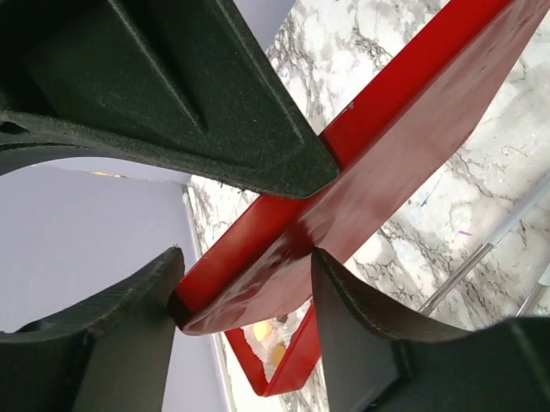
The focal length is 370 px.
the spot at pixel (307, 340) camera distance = 428 mm
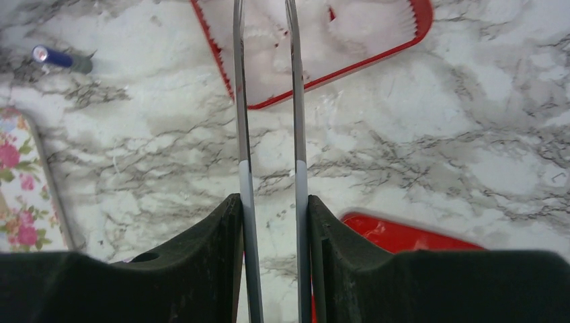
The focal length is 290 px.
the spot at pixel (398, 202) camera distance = 324 mm
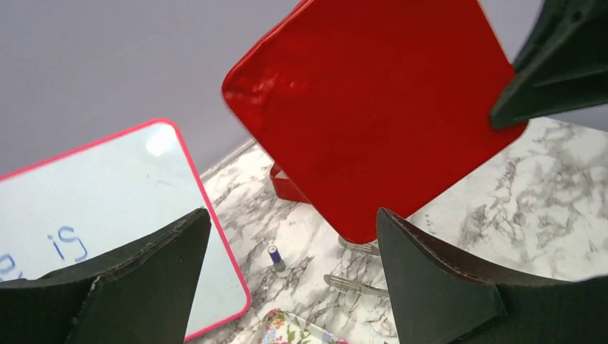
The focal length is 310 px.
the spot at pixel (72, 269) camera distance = 80 mm
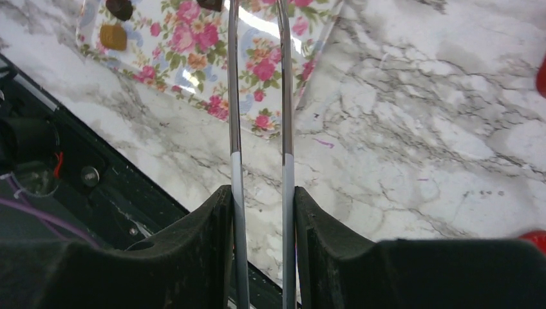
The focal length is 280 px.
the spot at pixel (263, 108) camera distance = 340 mm
